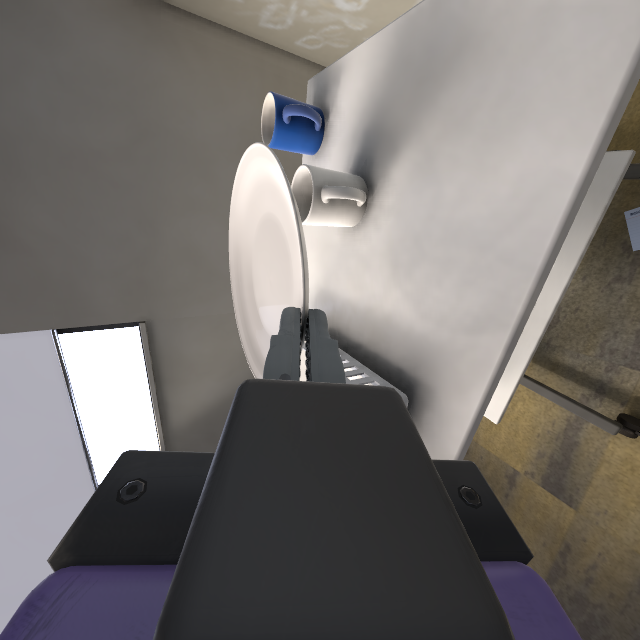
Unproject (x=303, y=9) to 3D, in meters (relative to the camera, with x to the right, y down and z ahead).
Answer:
(-0.053, -0.990, 0.844)

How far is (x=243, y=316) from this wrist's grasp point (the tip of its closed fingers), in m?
0.156

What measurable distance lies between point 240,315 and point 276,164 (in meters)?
0.183

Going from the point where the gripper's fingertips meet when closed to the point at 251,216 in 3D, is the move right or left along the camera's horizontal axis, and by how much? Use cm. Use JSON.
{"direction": "left", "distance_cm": 5.5}

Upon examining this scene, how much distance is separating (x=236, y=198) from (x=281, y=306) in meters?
0.127

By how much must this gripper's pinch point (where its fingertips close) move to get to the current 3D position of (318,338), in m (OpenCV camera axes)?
(0.010, 0.009, -0.038)

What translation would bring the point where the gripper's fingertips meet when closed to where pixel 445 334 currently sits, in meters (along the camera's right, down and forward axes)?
(0.157, 0.017, 0.141)

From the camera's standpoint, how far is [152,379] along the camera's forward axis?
1128mm

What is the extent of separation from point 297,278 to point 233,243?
15.3 cm

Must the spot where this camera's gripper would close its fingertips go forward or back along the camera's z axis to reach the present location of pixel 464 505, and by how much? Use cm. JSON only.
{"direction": "back", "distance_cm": 11.4}

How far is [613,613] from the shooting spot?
79.5cm

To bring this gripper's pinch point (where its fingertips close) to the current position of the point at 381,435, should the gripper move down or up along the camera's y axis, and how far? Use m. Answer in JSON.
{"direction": "down", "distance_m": 0.018}

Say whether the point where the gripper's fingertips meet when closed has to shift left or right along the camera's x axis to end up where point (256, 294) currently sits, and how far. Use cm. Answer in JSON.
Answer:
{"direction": "left", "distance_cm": 5.6}

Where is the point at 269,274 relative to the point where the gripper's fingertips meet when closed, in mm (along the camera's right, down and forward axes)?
(-34, -40, 66)

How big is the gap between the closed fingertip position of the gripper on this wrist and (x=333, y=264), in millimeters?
353

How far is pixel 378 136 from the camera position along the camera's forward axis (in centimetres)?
36.8

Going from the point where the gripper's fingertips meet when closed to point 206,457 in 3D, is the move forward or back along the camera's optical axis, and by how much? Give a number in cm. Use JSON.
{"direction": "back", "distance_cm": 11.1}

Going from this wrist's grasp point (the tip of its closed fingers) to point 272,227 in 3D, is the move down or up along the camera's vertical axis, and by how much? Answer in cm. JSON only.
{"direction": "up", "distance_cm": 7.5}

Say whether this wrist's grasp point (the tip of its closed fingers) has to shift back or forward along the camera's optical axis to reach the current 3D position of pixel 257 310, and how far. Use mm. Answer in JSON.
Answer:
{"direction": "forward", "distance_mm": 111}

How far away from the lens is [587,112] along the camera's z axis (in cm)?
19.0
